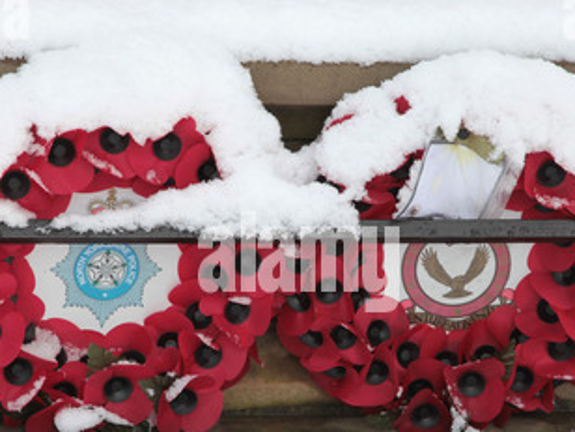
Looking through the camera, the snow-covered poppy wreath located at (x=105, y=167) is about 163 cm away.
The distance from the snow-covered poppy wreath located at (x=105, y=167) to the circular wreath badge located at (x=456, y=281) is 41 cm.
